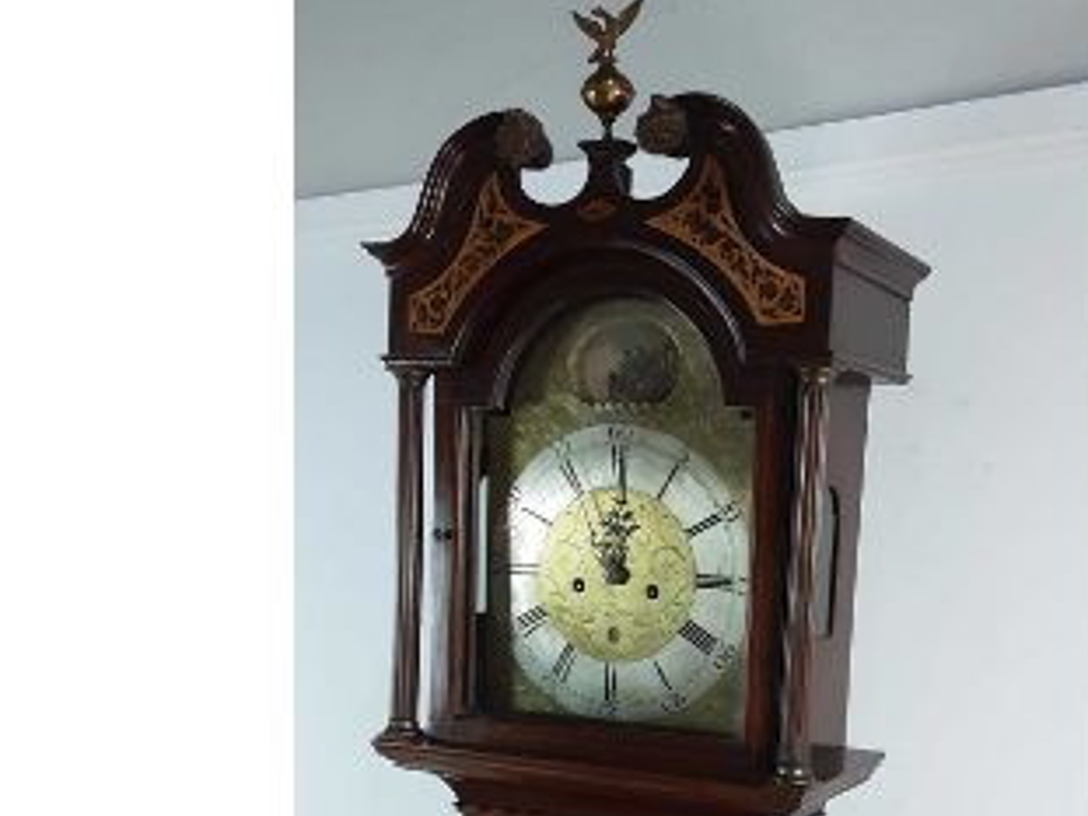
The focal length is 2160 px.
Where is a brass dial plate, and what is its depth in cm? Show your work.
Location: (620, 527)
Opposite edges: (617, 299), (620, 719)
Span in pixels = sqrt((620 - 617)**2 + (719 - 299)**2) = 420 px
Physical span ~ 41.0 cm
Distance = focal length * physical span / span in pixels = 2160 * 41.0 / 420 = 210.9 cm
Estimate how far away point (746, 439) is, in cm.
203.3
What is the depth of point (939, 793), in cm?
241.8
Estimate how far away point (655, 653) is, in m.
2.105
